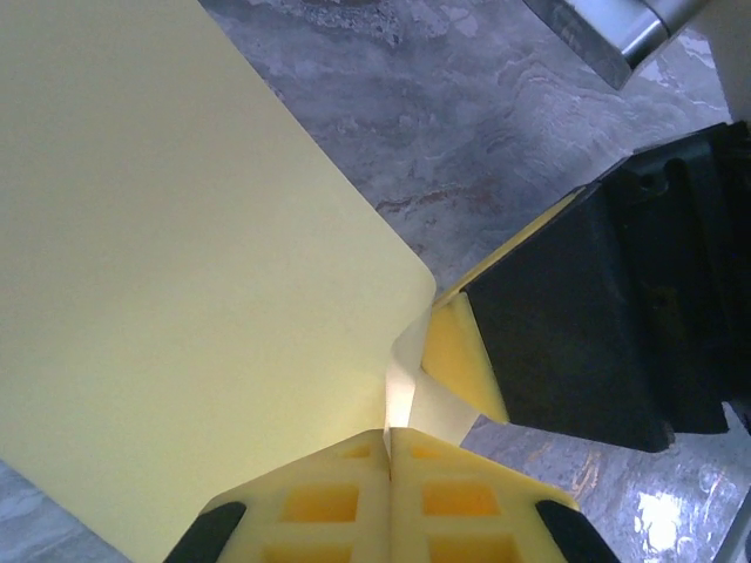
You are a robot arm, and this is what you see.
> left/right + up/down from the tool axis to the yellow paper sheet near (x=209, y=299)
Left by 4.7 cm and up by 1.5 cm.
> Would moving the gripper 5 cm in its pointing direction leave it still before the yellow paper sheet near (x=209, y=299)?
No.
